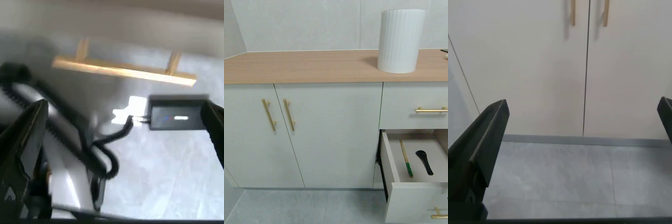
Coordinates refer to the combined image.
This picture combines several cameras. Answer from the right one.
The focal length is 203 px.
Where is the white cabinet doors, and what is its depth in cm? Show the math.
Position in the image: (526, 61)
Opposite edges: (462, 68), (585, 68)
Apparent size = 585 - 462 = 123 px
Actual size ≈ 40.8 cm
Depth = focal length × actual size / apparent size = 203 × 40.8 / 123 = 67.3 cm
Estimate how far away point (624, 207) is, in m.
0.788
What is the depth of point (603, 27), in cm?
56.4
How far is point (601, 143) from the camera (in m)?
0.988
